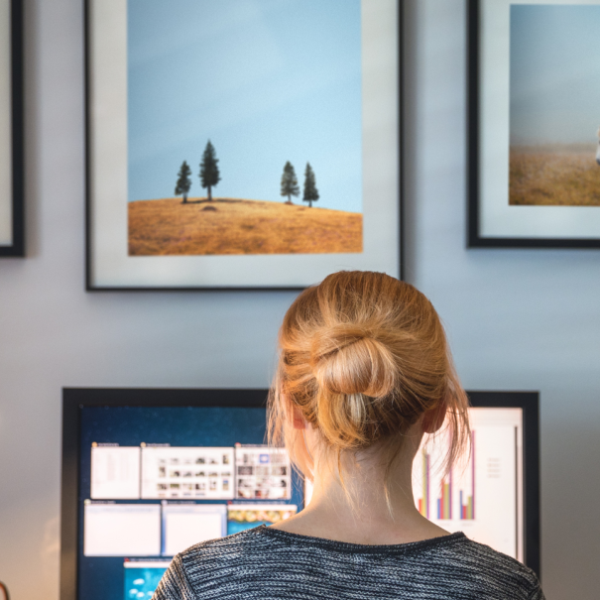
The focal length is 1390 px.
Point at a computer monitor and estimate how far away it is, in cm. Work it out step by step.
Location: (238, 488)
Edges: (60, 516), (536, 456)
Apparent size = √((536 − 60)² + (516 − 456)²) = 480 px
Real size ≈ 66.5 cm
Depth = focal length × real size / apparent size = 1390 × 66.5 / 480 = 192.6 cm
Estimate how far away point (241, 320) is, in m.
2.089
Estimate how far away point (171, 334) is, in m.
2.087
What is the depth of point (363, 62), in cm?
208.0
